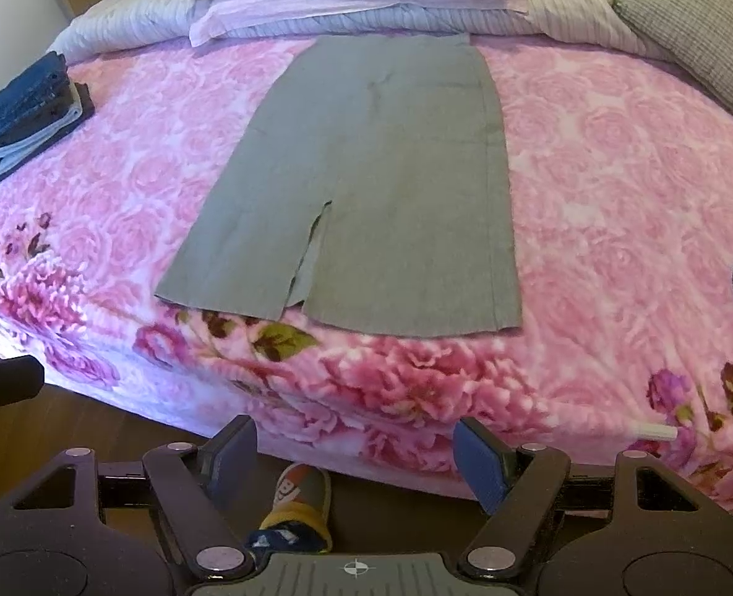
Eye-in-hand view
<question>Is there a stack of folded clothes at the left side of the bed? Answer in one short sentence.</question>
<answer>Yes, there is a stack of folded clothes at the left side.</answer>
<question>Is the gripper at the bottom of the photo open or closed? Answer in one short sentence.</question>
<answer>The gripper is open.</answer>
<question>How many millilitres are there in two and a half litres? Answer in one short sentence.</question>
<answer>There are 2500 millilitres in two and a half litres.</answer>
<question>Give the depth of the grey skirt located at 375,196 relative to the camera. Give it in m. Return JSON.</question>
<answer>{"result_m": 0.638}</answer>
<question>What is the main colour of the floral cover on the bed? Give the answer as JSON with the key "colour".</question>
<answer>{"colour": "pink"}</answer>
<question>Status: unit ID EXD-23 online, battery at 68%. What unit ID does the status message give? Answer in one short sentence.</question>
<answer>The unit ID is EXD-23.</answer>
